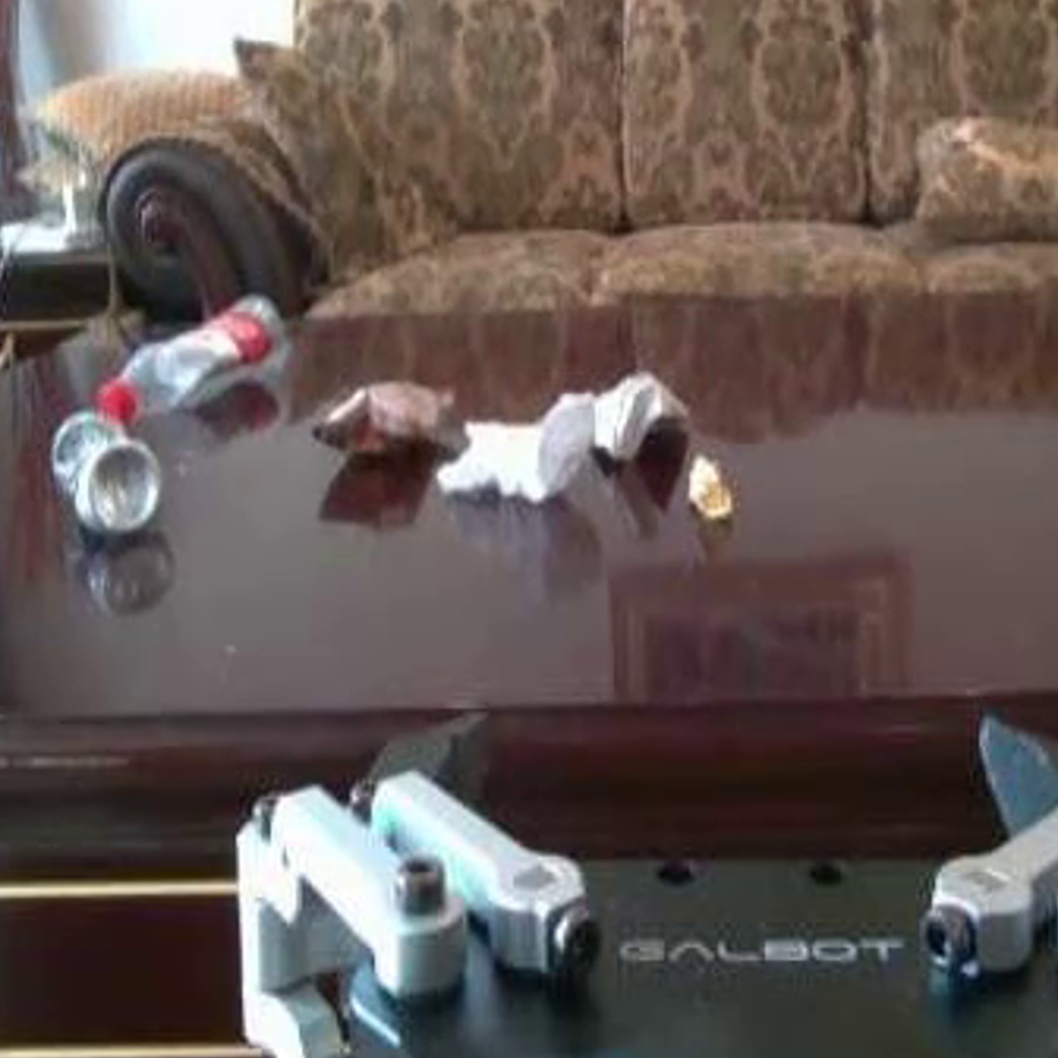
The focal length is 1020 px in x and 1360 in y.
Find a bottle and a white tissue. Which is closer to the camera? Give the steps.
Bottle: pixel (165, 376), depth ≈ 98.3 cm
White tissue: pixel (527, 464), depth ≈ 78.6 cm
Compare the depths: 78.6 < 98.3
Closer: white tissue
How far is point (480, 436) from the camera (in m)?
0.82
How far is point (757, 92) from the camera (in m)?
2.21
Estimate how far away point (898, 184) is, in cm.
220.1
